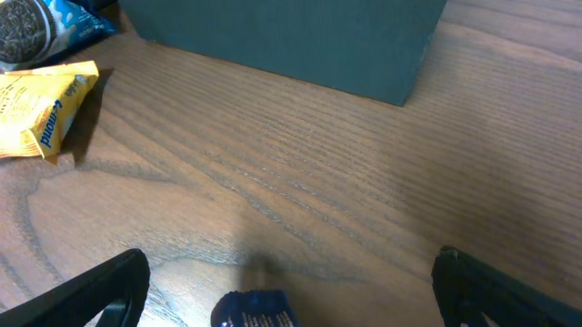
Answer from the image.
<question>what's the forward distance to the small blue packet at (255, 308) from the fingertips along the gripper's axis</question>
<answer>around 11 mm</answer>
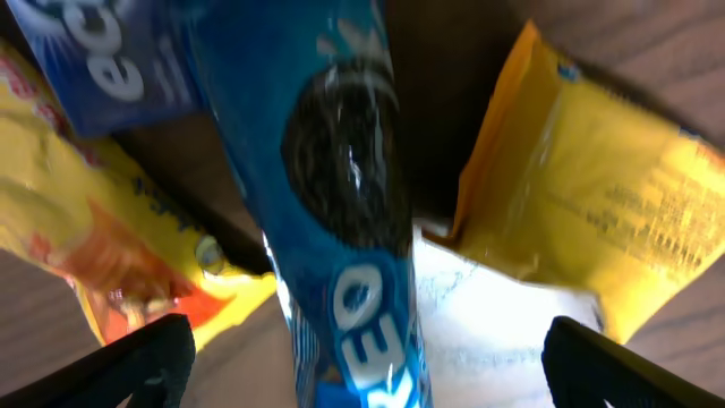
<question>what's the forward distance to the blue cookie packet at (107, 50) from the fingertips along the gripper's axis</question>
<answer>around 19 mm</answer>
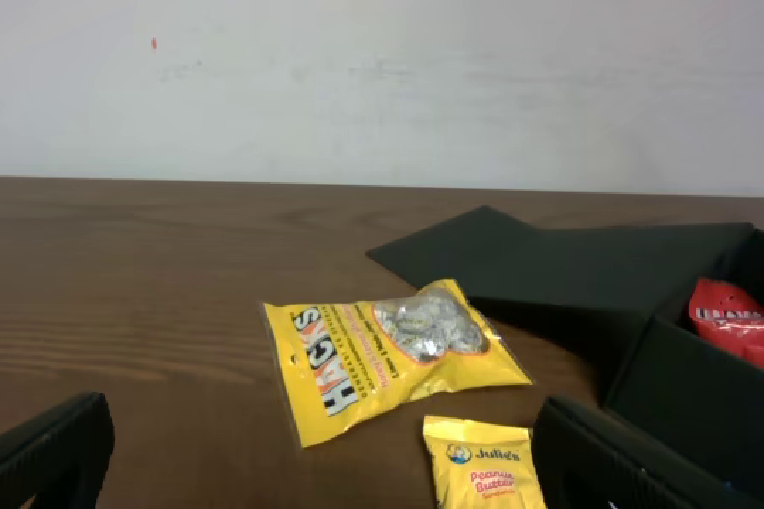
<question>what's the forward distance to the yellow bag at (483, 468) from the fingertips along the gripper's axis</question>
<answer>around 97 mm</answer>
